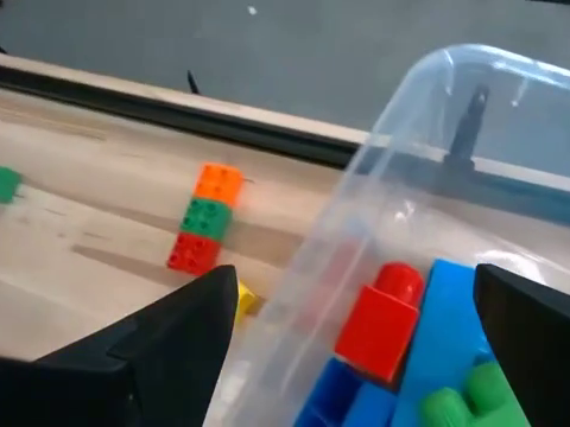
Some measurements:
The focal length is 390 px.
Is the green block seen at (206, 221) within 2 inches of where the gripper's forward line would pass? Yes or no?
No.
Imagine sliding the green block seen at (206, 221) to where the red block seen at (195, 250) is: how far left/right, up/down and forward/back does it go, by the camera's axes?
0.2 inches to the left; 0.9 inches down; 0.3 inches back.
